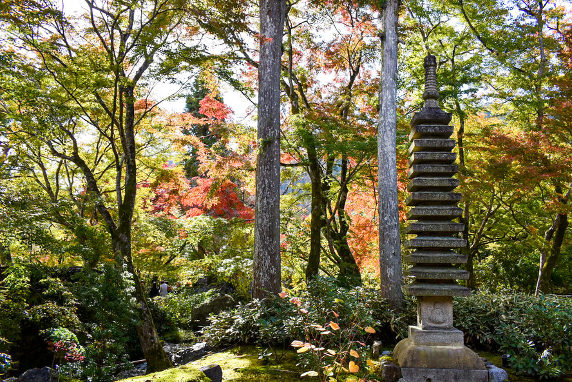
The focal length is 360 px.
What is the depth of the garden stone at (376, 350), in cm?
481.2
